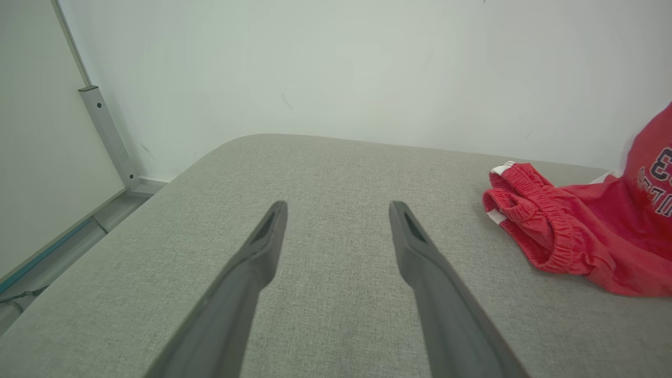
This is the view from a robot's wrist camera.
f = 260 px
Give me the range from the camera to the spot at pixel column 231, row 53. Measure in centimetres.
54.9 centimeters
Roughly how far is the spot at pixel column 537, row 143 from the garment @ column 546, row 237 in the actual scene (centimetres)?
46.6 centimeters
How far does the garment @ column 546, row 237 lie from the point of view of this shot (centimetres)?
20.7 centimeters
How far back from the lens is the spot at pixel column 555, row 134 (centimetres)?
54.4 centimeters
